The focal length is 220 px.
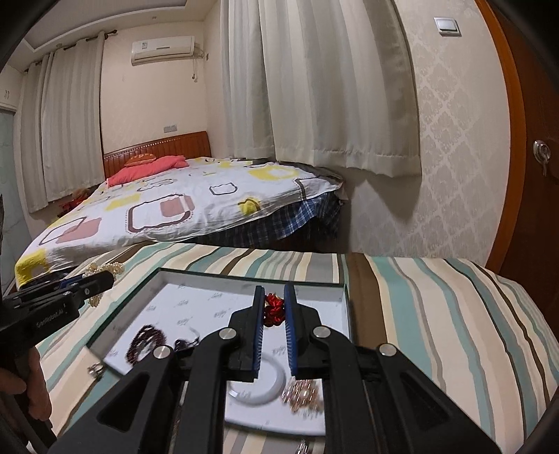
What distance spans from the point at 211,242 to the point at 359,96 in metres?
0.770

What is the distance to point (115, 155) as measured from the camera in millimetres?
1906

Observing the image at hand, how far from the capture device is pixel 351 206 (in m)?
0.947

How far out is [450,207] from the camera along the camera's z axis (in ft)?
1.775

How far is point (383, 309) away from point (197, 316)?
0.897 ft

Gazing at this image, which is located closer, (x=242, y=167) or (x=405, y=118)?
(x=405, y=118)

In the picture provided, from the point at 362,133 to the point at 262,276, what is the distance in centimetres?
68.2

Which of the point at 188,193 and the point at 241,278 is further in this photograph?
the point at 188,193

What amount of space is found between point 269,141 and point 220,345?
4.451 feet

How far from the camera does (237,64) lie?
114.8cm

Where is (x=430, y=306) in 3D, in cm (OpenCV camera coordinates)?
(24.4, 10.4, 25.4)

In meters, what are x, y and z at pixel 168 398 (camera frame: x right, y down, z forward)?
(-0.032, 0.048, 0.046)

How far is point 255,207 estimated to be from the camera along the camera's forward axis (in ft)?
2.552

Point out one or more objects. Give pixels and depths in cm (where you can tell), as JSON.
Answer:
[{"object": "red knotted charm", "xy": [274, 311], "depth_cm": 10.9}, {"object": "box", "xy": [244, 282], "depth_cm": 32.4}, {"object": "small ring", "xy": [94, 367]}, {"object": "pale jade bangle", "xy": [265, 387]}, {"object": "dark bracelet", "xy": [182, 345]}]

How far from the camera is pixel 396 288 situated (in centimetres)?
29.9

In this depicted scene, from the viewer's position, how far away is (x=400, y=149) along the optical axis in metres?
0.575

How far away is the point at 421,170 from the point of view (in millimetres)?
596
